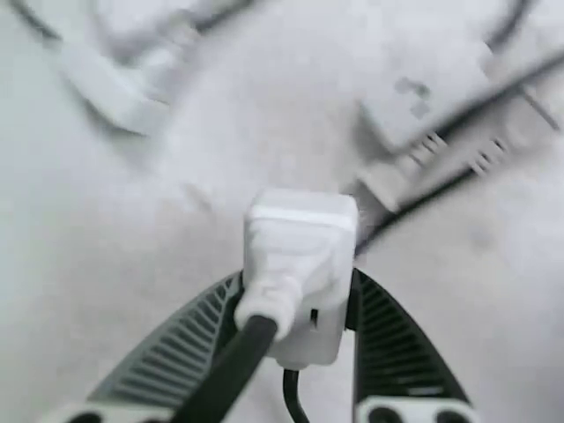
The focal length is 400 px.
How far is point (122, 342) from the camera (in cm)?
22.5
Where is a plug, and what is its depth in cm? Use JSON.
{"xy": [300, 233], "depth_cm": 10.6}
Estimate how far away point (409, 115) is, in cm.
16.9
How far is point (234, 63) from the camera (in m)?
0.203
